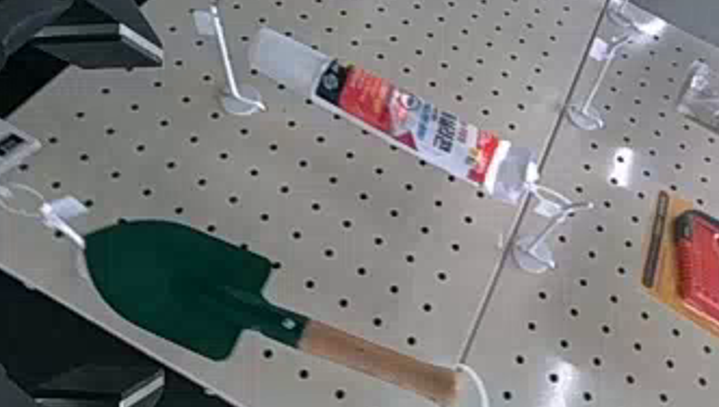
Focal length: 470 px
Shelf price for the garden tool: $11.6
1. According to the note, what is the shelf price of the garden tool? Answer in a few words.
$11.6
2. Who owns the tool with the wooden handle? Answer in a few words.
Can't tell from the photo
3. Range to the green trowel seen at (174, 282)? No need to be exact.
Roughly 25 centimeters from the viewpoint.
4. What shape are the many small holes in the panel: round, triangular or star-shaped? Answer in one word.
Round
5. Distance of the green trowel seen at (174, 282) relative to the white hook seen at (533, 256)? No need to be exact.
They're about 28 centimeters apart.
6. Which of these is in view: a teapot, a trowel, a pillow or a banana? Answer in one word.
Trowel
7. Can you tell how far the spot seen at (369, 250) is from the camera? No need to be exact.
About 37 centimeters from the camera.
